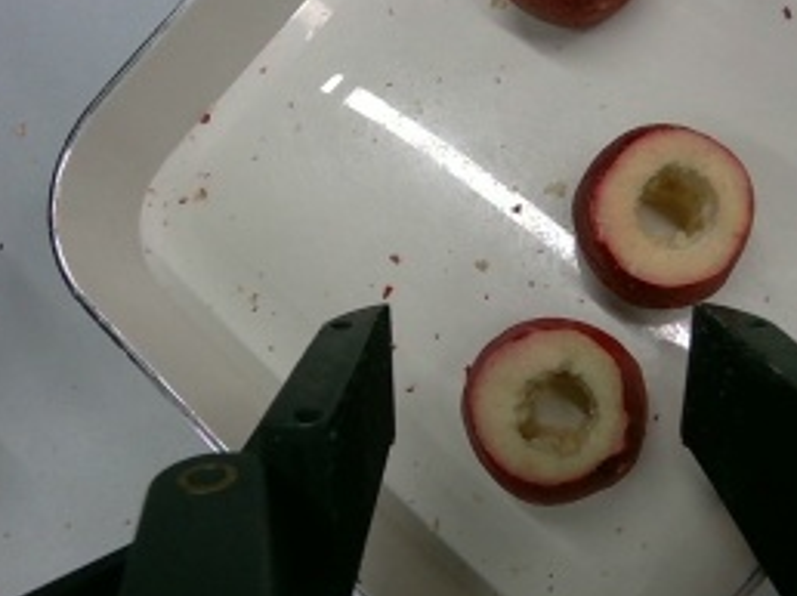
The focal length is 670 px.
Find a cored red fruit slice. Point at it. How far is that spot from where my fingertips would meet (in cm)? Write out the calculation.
Where the fingertips would meet: pixel (536, 347), depth ≈ 11.2 cm
Cored red fruit slice: pixel (554, 396), depth ≈ 11.2 cm
Forward = object depth - fingertip depth = 11.2 - 11.2 = 0.0 cm
Right of the fingertips ≈ 0.3 cm
Down from the fingertips ≈ 0.8 cm
Straight-line distance = sqrt(forward^2 + right^2 + down^2) = sqrt(0.0^2 + 0.3^2 + 0.8^2) = 0.9 cm
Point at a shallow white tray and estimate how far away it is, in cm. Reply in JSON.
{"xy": [332, 146], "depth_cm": 14.3}
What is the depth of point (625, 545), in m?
0.12
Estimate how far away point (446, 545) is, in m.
0.12
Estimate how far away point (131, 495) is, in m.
0.14
